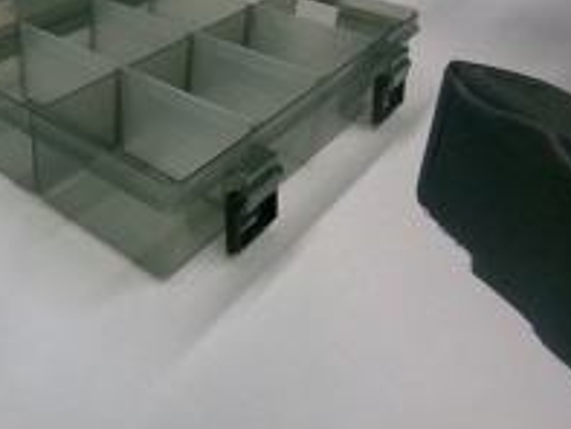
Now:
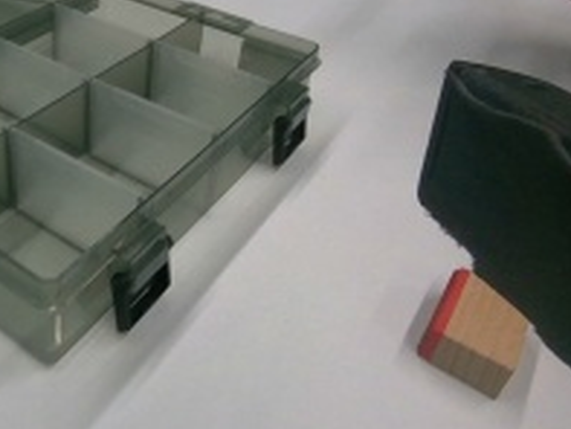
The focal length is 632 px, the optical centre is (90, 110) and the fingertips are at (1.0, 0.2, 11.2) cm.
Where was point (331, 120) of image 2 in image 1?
[428, 88]
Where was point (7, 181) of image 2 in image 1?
[116, 120]
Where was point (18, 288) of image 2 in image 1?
[143, 194]
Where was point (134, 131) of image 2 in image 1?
[237, 80]
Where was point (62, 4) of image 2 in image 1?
out of view
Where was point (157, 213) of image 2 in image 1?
[269, 142]
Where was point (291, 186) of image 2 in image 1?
[389, 146]
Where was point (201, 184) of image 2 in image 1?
[306, 125]
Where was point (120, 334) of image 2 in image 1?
[230, 257]
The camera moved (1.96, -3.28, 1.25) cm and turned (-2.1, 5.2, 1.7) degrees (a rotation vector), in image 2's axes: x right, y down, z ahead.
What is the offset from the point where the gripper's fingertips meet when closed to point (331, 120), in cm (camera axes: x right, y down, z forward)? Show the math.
Same point in image 1: (428, 88)
Lens distortion: small
With the camera's turn undone = (428, 88) rotated by (2.1, -5.2, -1.7) degrees = (357, 57)
Parallax in y = 57 - 120 = -63 px
Pixels from centre = 57 - 110 = -53 px
Depth = (focal length * move down - pixels from centre * move ahead) / parallax = (632 * (-3.28) - (-53) * 1.25) / (-63) = (-2072.96 - (-66.25)) / (-63) = -2006.71 / (-63) = 31.9 cm
Right of the camera = (x - centre x) * depth / focal length = (331 - 90) * 31.9 / 632 = 12.2 cm
Down from the camera = (y - centre y) * depth / focal length = (120 - 110) * 31.9 / 632 = 0.5 cm
From the fingertips = (right, down, depth) - fingertips = (12.2, 0.5, 31.9) - (1.0, 0.2, 11.2) = (11.2, 0.3, 20.7) cm
Between the fingers? no
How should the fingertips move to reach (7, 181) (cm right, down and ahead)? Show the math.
Same point in image 1: (116, 120)
Lens distortion: small
With the camera's turn undone = (116, 120) rotated by (2.1, -5.2, -1.7) degrees = (59, 97)
Parallax in y = 97 - 181 = -84 px
Pixels from centre = 97 - 110 = -13 px
Depth = (focal length * move down - pixels from centre * move ahead) / parallax = (632 * (-3.28) - (-13) * 1.25) / (-84) = (-2072.96 - (-16.25)) / (-84) = -2056.71 / (-84) = 24.5 cm
Right of the camera = (x - centre x) * depth / focal length = (7 - 90) * 24.5 / 632 = -3.2 cm
Down from the camera = (y - centre y) * depth / focal length = (181 - 110) * 24.5 / 632 = 2.8 cm
From the fingertips = (right, down, depth) - fingertips = (-3.2, 2.8, 24.5) - (1.0, 0.2, 11.2) = (-4.2, 2.6, 13.3) cm
Between the fingers? no
